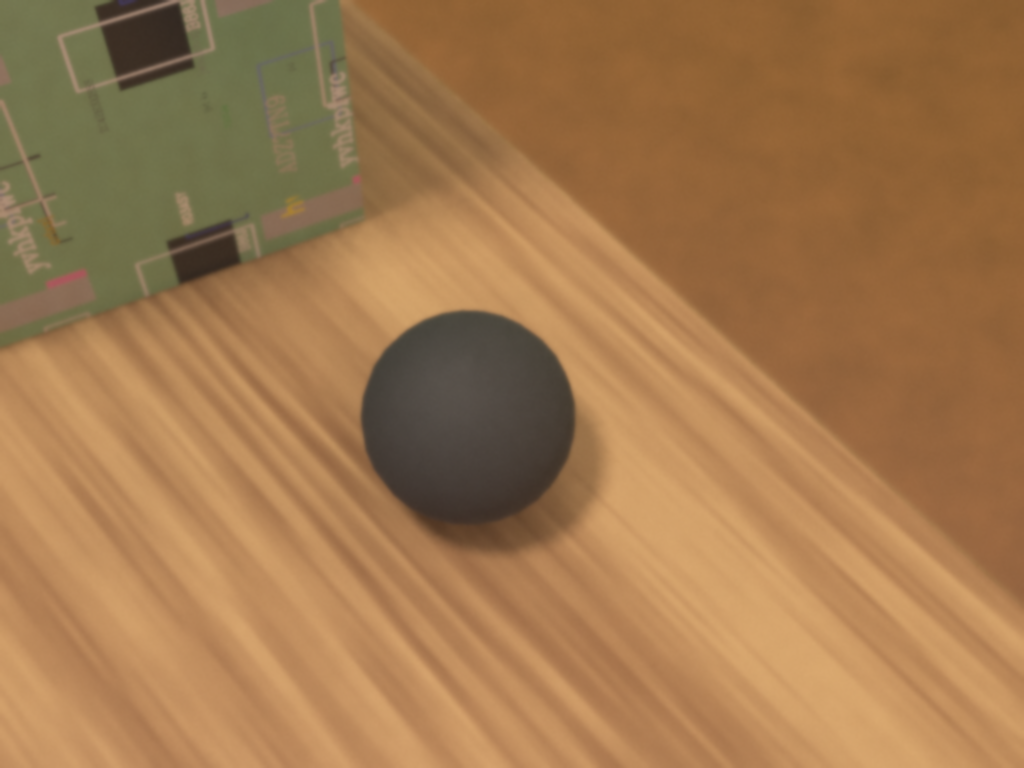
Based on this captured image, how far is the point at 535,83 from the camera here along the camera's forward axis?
1.559 metres

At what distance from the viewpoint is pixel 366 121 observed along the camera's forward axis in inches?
15.04

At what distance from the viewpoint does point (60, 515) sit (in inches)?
12.80

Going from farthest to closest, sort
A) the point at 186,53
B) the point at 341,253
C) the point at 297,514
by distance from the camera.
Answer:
the point at 341,253 → the point at 297,514 → the point at 186,53

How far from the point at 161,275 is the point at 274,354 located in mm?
32

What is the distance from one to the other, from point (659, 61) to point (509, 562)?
131.8cm

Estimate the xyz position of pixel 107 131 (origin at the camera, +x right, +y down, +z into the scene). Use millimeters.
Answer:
(-81, -50, 305)

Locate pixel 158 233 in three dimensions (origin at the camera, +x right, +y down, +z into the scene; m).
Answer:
(-0.078, -0.033, 0.337)

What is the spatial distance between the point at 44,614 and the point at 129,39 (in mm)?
117

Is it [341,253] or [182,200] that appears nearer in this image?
[182,200]

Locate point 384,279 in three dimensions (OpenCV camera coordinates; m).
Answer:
(-0.030, -0.024, 0.357)

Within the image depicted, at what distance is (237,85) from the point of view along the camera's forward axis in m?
0.311

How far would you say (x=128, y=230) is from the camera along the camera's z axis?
33.2 centimetres

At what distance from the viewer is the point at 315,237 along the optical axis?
1.192 feet

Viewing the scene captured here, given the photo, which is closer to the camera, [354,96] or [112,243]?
[112,243]

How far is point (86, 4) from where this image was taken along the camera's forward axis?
0.911ft

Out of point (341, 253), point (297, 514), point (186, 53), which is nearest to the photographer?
point (186, 53)

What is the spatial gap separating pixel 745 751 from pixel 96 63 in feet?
0.598

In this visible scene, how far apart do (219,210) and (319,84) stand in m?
0.039

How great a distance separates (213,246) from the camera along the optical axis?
0.349 m

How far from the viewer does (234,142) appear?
0.324m

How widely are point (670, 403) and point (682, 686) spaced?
6.6cm

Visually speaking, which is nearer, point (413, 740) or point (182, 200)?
point (413, 740)
